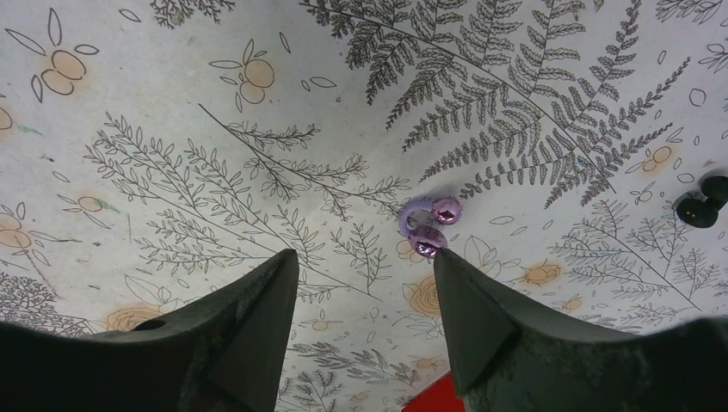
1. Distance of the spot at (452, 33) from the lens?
12.7 centimeters
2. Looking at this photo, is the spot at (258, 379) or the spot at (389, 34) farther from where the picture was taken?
the spot at (389, 34)
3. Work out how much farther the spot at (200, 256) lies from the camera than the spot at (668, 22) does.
4.7 centimeters
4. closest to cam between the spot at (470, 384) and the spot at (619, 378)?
the spot at (619, 378)
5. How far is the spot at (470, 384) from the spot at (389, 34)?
11.1 centimeters
